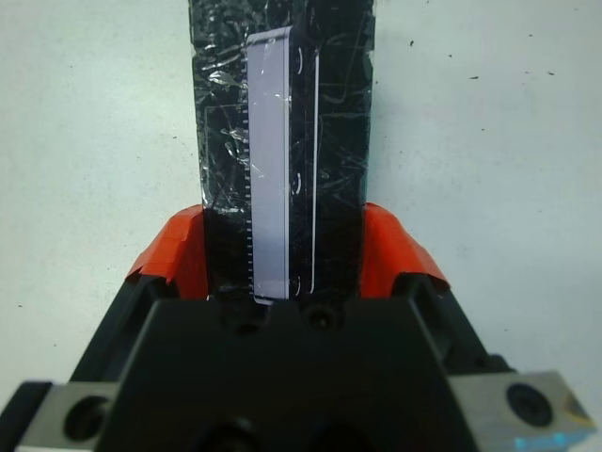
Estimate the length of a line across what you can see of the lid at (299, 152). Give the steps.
Real size ≈ 6.0 cm
Edges: (199, 152), (367, 152)
Apparent size = 367 − 199 = 168 px
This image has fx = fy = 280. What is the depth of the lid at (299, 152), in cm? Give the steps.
Depth = focal length × real size ÷ apparent size = 280 × 6.0 ÷ 168 = 10.0 cm
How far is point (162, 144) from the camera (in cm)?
15.0
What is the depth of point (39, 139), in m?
0.152
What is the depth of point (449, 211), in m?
0.144
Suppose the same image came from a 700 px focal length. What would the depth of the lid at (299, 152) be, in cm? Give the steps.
Depth = focal length × real size ÷ apparent size = 700 × 6.0 ÷ 168 = 25.0 cm
